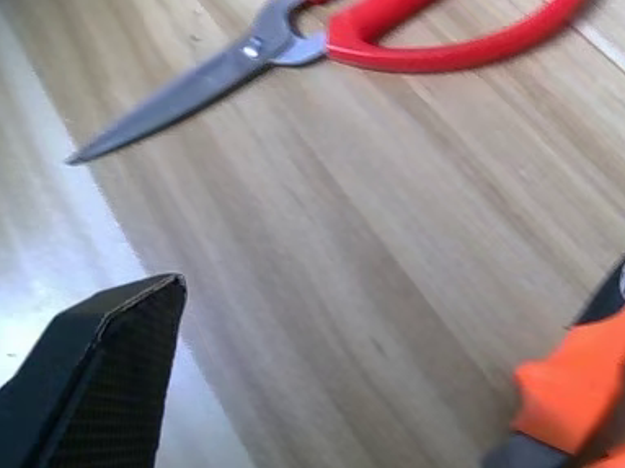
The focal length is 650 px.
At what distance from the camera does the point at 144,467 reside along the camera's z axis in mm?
84

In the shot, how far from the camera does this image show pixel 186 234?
174 millimetres

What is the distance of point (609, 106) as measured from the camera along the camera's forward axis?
0.161 m

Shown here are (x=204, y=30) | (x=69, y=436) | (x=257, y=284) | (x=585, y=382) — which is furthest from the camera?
(x=204, y=30)

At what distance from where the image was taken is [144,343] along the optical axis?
0.085m

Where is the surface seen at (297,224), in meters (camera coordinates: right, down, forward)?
(-0.004, -0.002, 0.168)

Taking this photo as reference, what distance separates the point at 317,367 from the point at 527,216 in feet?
0.206

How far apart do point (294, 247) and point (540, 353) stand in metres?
0.065

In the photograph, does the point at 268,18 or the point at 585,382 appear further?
the point at 268,18

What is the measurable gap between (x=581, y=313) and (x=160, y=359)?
96mm

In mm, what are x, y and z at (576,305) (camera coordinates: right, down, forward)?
(61, 17, 145)

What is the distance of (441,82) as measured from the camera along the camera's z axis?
0.173 meters

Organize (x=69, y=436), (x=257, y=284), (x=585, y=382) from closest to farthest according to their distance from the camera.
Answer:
(x=69, y=436) → (x=585, y=382) → (x=257, y=284)

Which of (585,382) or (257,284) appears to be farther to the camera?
(257,284)

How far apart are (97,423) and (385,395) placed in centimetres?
8.8

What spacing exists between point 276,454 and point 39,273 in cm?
8.5

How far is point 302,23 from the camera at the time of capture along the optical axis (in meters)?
0.196

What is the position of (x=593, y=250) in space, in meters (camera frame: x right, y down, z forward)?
(0.066, 0.004, 0.148)

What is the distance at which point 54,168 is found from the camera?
0.191 metres

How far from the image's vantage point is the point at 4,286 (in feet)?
0.600

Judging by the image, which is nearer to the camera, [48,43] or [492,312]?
[492,312]

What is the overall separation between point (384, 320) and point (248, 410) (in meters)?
0.038

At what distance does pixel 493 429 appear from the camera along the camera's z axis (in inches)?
5.45
